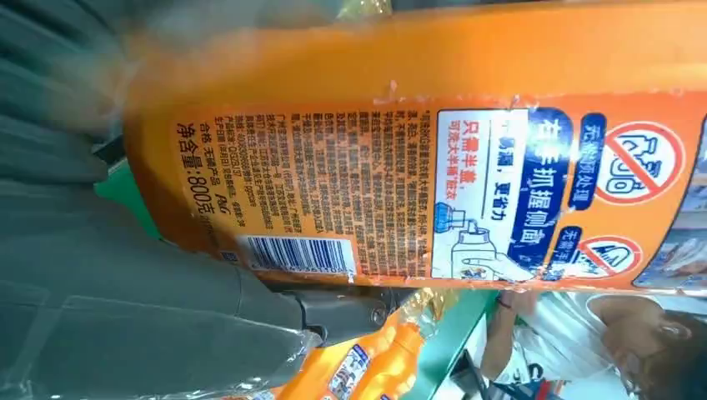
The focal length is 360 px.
(1) More than 2 metres between the camera and the point at (513, 297)?
Solution: No.
(2) distance camera the point at (627, 314)
Solution: 0.898 metres.
(3) Checking: how far is the point at (569, 361) from my camera right now?
Solution: 0.998 metres.
(4) Depth reading at the point at (385, 339)?
Solution: 0.392 metres.
(5) Guess how far the point at (501, 362) is from the lens.
Solution: 1.022 metres.
(6) Guess how far the point at (504, 355) is from the lens.
Solution: 1.015 metres.
(7) Distance of the point at (524, 369) from the lens?
Solution: 1.042 metres.
